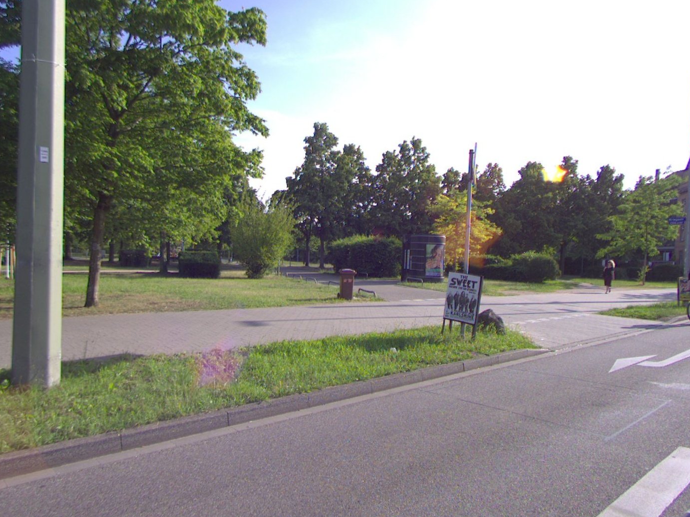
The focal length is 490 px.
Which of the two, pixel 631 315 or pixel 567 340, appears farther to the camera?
pixel 631 315

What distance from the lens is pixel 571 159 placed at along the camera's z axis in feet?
191

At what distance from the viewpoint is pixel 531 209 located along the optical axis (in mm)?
54541

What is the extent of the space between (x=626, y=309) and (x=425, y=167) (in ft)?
114

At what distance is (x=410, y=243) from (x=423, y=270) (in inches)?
71.2

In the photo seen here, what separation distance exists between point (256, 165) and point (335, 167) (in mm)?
35650

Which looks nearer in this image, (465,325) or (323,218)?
(465,325)

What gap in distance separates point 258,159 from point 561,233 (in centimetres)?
4683

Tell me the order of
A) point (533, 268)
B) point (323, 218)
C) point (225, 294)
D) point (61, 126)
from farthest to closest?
point (323, 218) > point (533, 268) > point (225, 294) > point (61, 126)

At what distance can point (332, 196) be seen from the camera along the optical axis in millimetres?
51189

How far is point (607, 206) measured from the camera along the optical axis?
56379 millimetres

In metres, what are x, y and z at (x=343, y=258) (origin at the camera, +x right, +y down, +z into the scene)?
(-0.15, -0.03, 35.99)

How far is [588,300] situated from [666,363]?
39.3 ft

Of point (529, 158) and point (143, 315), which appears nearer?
point (143, 315)

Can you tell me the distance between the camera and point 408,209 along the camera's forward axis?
50.9 m

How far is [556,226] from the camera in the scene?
58.3 meters

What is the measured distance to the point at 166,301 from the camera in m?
12.4

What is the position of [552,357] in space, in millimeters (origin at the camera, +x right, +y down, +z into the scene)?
(3438, 1593, 8526)

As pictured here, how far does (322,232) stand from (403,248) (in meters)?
20.7

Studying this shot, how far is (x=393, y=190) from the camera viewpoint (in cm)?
5150

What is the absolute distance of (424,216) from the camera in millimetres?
50378

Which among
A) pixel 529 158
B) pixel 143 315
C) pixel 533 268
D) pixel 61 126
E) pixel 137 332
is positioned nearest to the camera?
pixel 61 126

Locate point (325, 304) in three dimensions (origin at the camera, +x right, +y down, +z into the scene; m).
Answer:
(-0.54, 1.18, 13.21)
